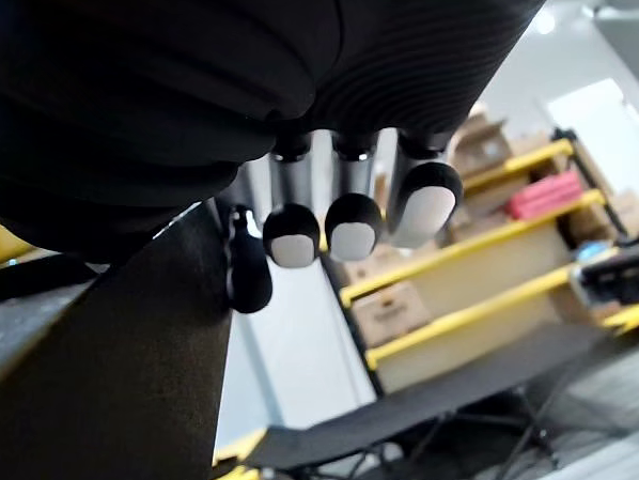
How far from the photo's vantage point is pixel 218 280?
0.105 meters

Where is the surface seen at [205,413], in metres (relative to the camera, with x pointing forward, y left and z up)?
(0.083, 0.030, -0.046)

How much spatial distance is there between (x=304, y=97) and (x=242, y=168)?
0.152 ft

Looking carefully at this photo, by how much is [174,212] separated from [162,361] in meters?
0.035

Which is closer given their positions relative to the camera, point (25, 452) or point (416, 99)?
point (25, 452)

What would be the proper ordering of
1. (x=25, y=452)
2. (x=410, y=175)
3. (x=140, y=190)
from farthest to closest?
1. (x=410, y=175)
2. (x=140, y=190)
3. (x=25, y=452)

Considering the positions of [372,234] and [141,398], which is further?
[372,234]

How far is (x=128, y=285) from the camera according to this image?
65mm

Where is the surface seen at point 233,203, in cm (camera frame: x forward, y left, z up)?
(11.5, 3.1, 1.3)

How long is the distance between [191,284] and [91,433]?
0.044m

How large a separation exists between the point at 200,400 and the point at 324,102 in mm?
82

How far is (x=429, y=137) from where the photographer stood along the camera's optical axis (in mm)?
96

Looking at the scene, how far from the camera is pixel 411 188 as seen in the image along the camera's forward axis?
0.347 ft

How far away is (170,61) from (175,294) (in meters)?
0.054

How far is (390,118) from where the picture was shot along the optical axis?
0.086m

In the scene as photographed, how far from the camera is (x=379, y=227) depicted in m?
0.121

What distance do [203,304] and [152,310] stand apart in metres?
0.022

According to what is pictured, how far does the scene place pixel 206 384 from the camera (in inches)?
3.40

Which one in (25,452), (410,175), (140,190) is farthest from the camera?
(410,175)

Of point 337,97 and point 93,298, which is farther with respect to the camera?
point 337,97

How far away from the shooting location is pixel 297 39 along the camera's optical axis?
5.5cm

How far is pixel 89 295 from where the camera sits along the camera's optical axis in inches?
2.14

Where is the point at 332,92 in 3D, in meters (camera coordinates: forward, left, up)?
(0.076, -0.003, 0.034)
